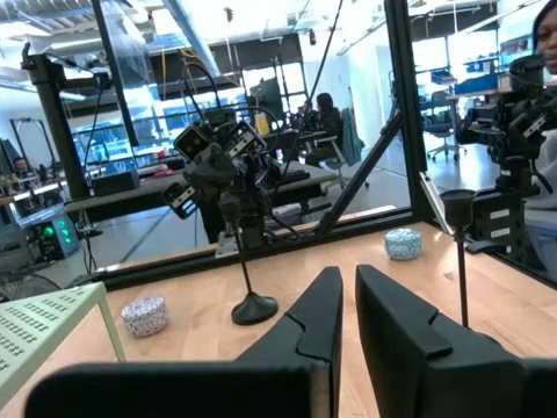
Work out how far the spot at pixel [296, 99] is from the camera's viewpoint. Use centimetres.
Its depth is about 451.4cm.
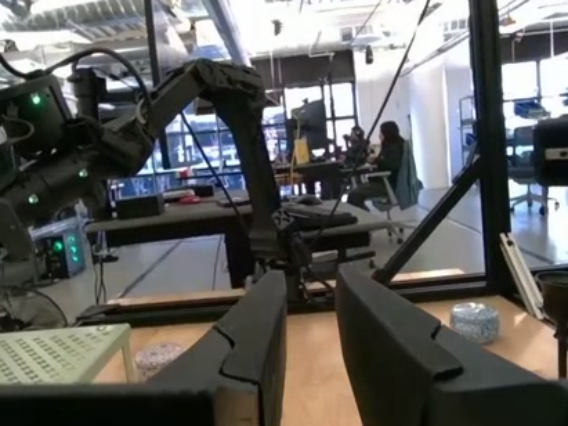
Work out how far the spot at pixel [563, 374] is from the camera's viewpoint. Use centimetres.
Its depth is about 33.1cm.
